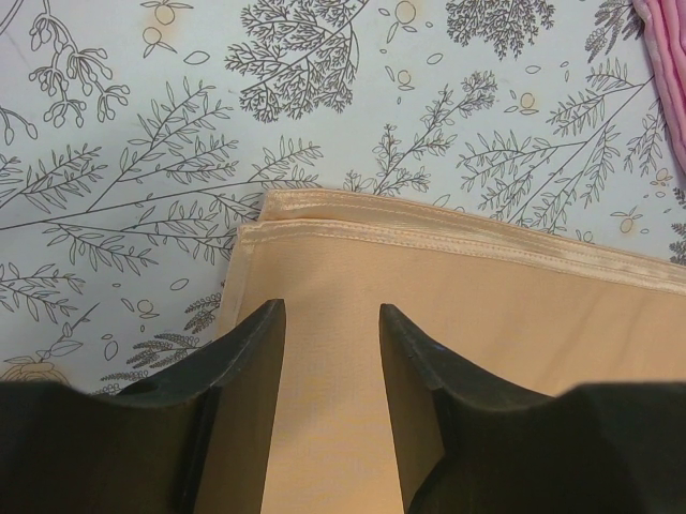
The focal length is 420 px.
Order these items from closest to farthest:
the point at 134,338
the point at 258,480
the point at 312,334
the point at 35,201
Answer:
the point at 258,480, the point at 35,201, the point at 134,338, the point at 312,334

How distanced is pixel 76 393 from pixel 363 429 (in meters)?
0.199

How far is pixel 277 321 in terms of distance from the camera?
12.8cm

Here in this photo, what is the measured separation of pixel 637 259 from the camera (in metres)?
0.241

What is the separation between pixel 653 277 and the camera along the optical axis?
0.247 m

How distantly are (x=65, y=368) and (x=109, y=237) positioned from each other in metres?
0.059

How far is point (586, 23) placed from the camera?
19.8 cm

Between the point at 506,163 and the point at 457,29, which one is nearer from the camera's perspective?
the point at 457,29

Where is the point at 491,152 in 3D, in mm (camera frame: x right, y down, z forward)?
(75, -52, 200)

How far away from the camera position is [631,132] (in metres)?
0.219

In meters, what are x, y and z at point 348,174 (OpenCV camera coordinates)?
(0.006, -0.038, 0.184)

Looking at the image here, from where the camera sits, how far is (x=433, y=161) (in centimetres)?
19.3

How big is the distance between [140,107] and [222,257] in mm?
65

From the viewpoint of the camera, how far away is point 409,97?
18.4cm

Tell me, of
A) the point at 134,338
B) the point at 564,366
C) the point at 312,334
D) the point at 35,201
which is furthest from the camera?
the point at 564,366

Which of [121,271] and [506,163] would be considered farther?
[506,163]

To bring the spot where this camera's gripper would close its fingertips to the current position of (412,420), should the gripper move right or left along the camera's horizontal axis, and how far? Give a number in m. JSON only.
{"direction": "right", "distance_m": 0.017}

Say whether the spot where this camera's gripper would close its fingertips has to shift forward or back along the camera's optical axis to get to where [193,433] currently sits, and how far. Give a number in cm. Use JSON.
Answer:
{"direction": "back", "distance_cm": 9.4}

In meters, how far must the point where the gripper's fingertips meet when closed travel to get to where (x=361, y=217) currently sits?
0.056

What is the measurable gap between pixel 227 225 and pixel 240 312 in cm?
3.9

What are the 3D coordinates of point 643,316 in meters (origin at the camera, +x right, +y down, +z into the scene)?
(0.187, 0.034, 0.252)

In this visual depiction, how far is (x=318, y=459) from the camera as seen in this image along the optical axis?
214 millimetres

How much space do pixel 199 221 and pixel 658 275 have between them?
261 mm

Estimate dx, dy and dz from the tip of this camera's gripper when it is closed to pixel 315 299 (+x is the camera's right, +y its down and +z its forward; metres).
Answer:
(-0.007, 0.000, 0.044)

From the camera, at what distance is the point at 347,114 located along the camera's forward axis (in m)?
0.178

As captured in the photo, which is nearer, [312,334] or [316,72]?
[316,72]

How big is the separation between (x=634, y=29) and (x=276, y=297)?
219 millimetres
